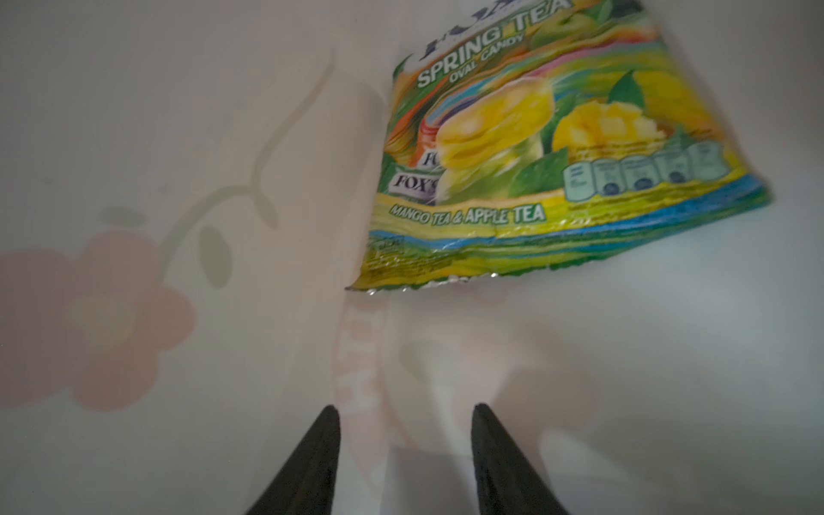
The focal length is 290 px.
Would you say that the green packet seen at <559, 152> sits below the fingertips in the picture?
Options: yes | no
no
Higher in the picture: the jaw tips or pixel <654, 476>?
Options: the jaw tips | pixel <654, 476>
the jaw tips
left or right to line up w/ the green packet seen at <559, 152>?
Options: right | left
right
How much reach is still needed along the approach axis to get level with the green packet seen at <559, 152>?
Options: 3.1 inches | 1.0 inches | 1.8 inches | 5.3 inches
1.8 inches
